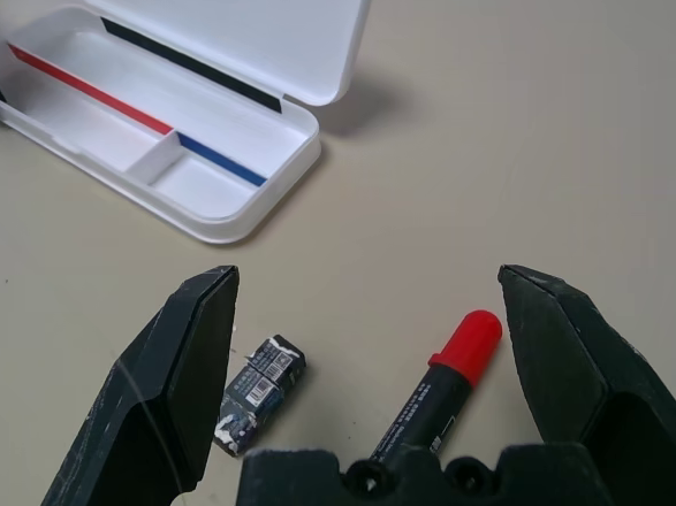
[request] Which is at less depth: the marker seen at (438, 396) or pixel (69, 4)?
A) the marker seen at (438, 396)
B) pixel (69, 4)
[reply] A
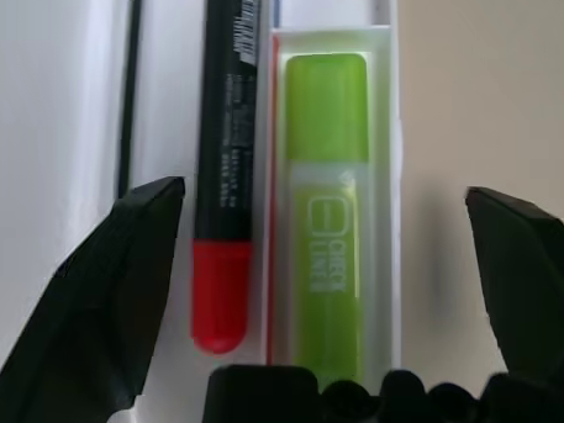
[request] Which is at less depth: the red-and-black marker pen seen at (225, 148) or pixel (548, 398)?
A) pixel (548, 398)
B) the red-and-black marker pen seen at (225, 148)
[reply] A
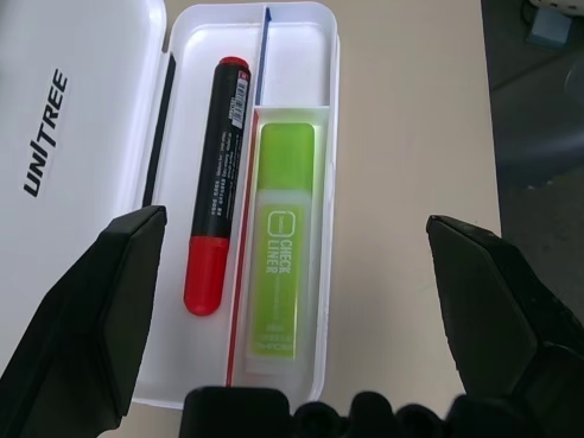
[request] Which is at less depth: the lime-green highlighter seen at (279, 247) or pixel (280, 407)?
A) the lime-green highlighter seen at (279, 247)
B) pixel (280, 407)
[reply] B
